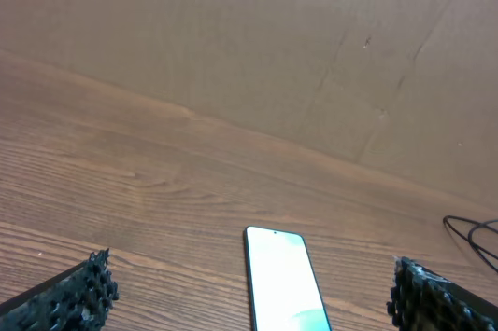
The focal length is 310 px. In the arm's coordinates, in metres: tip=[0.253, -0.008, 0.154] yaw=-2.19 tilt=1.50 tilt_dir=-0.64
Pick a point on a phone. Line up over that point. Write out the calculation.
Phone: pixel (289, 313)
Going straight down, the gripper lands: below the picture
Error right in the picture: about 0.091 m
Error up in the picture: about 0.109 m
Picture right, in the arm's axes = (cos(yaw), sin(yaw)) = (cos(-2.19), sin(-2.19)) = (-0.580, -0.814)
Picture up, in the arm's axes = (-sin(yaw), cos(yaw)) = (0.814, -0.580)
Move = error right * picture right + error up * picture up = 0.091 * (-0.580, -0.814) + 0.109 * (0.814, -0.580) = (0.036, -0.137) m
New position = tip + move = (0.253, -0.008) + (0.036, -0.137) = (0.289, -0.145) m
Length of the move = sqrt(0.036^2 + (-0.137)^2) = 0.142 m
Already lined up (within 0.02 m)? 0.142 >= 0.02, so no
